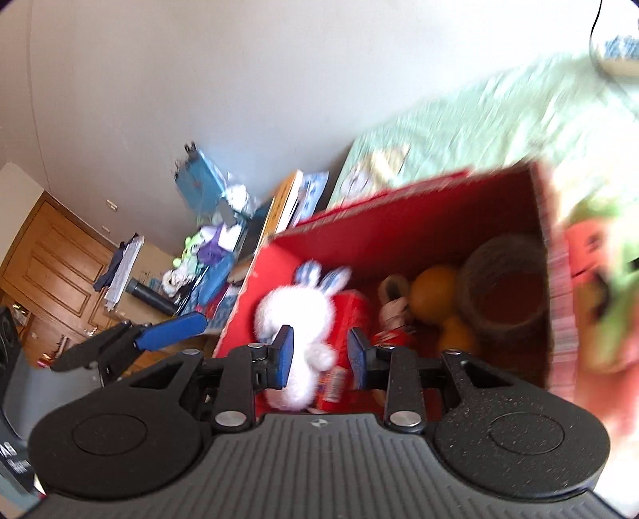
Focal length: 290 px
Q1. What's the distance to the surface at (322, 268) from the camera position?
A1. 35.4 centimeters

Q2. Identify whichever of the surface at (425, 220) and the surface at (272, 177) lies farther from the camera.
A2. the surface at (272, 177)

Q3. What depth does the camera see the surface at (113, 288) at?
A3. 107.0 centimeters

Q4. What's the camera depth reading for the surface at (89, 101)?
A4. 73.5 centimeters

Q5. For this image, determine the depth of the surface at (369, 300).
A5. 32.2 centimeters

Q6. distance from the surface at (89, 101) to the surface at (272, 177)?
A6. 80.5 centimeters

